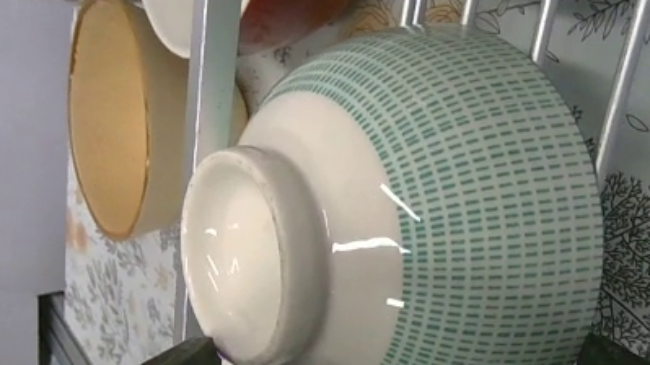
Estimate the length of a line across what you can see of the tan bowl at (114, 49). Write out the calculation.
True size ~ 10.6 cm
Edges: (122, 239), (131, 4)
Apparent size = sqrt((131 - 122)**2 + (239 - 4)**2) = 235 px
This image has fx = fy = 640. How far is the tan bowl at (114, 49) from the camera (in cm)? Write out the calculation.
Distance = focal length * true size / apparent size = 640 * 10.6 / 235 = 28.9 cm
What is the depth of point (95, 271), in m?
0.537
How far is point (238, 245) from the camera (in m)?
0.136
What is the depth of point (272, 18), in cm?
21.3
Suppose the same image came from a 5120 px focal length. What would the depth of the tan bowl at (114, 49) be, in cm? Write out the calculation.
Distance = focal length * true size / apparent size = 5120 * 10.6 / 235 = 230.9 cm
